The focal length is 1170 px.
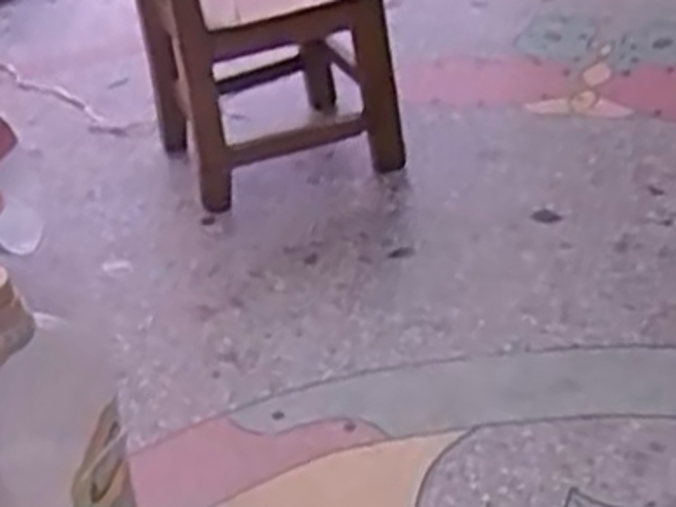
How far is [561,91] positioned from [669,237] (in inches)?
17.82

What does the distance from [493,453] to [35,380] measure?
43.6cm

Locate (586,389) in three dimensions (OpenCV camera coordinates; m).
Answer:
(0.239, 0.132, 1.167)

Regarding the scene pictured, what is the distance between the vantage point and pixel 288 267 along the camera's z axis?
1.38 m

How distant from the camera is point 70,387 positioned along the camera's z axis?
2.941 ft

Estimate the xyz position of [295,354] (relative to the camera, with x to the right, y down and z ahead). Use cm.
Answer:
(-4.6, 10.7, 124.5)

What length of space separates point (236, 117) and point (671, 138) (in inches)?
25.04

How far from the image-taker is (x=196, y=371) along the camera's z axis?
1.24 metres

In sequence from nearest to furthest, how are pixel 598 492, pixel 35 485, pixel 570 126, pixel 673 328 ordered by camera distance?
1. pixel 35 485
2. pixel 598 492
3. pixel 673 328
4. pixel 570 126

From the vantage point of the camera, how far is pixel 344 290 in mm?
1332

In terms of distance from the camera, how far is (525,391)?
46.28 inches

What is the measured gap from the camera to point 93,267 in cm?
141.1

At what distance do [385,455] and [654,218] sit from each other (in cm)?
48.3

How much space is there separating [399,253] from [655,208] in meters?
0.30

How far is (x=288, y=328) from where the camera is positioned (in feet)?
4.24

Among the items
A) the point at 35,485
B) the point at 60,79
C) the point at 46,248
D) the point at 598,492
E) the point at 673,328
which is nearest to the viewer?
the point at 35,485

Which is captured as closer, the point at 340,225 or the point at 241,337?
the point at 241,337

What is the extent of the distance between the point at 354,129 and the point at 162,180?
0.27 metres

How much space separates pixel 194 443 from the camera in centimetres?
115.6

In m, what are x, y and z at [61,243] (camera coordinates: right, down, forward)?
(-0.350, -0.013, 1.459)

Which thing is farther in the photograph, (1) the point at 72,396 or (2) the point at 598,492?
(2) the point at 598,492

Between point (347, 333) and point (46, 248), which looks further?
point (46, 248)

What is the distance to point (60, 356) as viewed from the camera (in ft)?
2.97
